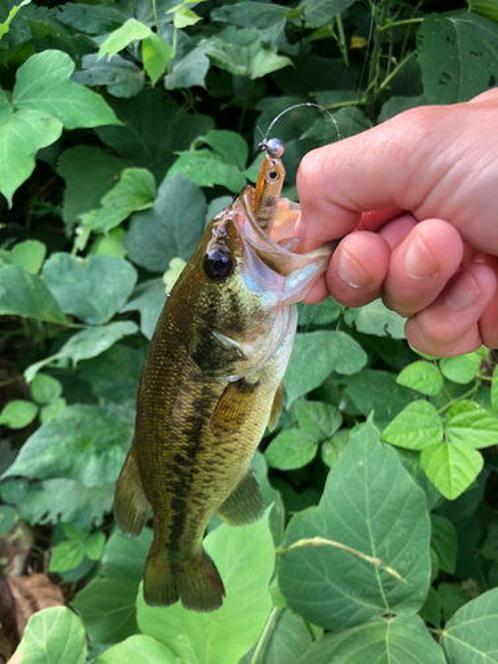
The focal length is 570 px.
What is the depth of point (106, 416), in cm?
35.0
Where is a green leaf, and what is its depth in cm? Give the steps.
Location: (364, 527)
Edge pixels: (330, 628), (391, 448)
Span in pixels = sqrt((391 - 330)**2 + (628 - 448)**2) = 190 px
True span ~ 8.7 cm
Depth = focal length * true span / span in pixels = 570 * 8.7 / 190 = 26.1 cm
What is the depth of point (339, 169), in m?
0.197
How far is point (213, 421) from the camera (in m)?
0.211
